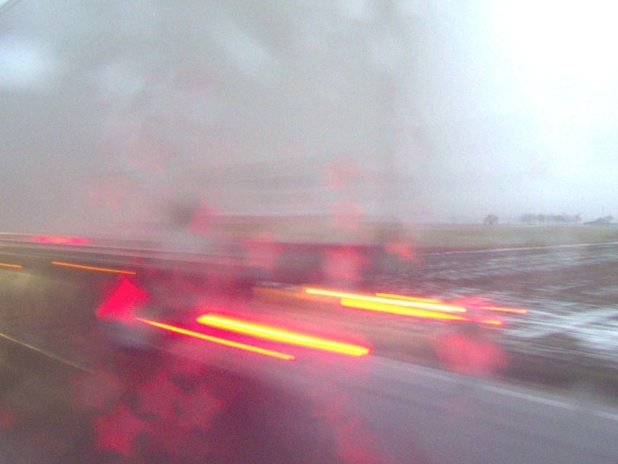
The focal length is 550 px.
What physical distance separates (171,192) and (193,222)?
38 centimetres

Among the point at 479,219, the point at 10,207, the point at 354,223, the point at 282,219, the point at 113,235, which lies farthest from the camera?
the point at 10,207

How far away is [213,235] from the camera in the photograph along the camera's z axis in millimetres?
3369

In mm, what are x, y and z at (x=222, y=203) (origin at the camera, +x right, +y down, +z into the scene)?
(-499, -168, 3338)

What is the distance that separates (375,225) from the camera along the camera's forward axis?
2484 millimetres

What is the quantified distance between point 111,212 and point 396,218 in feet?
8.96

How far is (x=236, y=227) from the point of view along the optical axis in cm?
326

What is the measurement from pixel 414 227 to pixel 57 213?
13.0ft

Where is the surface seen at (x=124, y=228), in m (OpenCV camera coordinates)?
(-1.35, -0.03, 4.27)

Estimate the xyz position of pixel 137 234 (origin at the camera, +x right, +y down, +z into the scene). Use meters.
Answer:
(-1.14, 0.01, 3.91)

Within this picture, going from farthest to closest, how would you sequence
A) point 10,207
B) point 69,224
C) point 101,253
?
1. point 10,207
2. point 69,224
3. point 101,253

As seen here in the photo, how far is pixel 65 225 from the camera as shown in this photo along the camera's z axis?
5180 mm

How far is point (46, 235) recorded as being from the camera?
5.47 metres

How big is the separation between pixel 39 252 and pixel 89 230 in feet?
3.44

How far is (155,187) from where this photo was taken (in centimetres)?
396

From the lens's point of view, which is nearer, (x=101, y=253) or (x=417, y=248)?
(x=417, y=248)

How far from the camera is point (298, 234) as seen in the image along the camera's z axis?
9.48 ft

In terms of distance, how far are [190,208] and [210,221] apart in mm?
227

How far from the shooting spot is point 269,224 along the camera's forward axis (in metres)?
3.04

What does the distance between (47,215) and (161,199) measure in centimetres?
217

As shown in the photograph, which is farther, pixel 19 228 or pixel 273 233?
pixel 19 228

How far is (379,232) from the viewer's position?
2.17m

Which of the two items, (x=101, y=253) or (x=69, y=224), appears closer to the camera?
(x=101, y=253)
